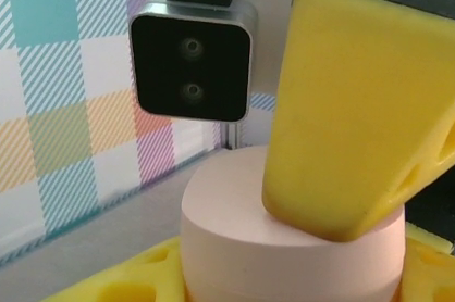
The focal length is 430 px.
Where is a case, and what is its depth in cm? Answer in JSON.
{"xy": [292, 277], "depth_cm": 6.0}
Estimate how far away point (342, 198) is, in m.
0.060
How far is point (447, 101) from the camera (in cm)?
5.6
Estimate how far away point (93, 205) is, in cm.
65.6
